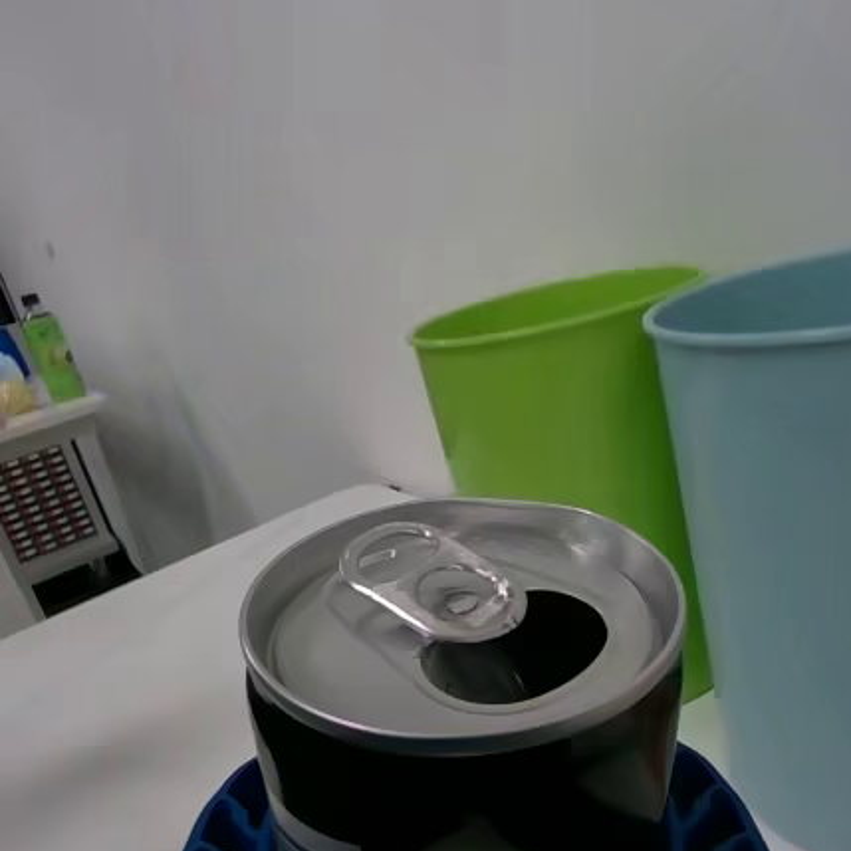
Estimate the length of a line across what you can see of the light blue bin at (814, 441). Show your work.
True size ≈ 25.1 cm
Edges: (798, 262), (798, 842)
Size in pixels = 842 - 262 = 580 px
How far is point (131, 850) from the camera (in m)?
0.422
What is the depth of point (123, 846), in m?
0.427
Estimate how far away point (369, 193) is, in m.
0.681
